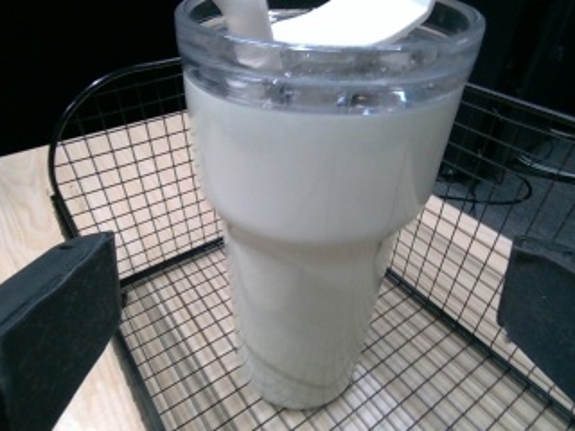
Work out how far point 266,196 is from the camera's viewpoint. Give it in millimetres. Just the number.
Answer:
124
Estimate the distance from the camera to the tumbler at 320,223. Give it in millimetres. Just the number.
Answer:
127
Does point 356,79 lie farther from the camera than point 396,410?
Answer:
no
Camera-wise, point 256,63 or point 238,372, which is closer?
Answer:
point 256,63
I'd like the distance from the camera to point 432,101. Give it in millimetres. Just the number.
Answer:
111
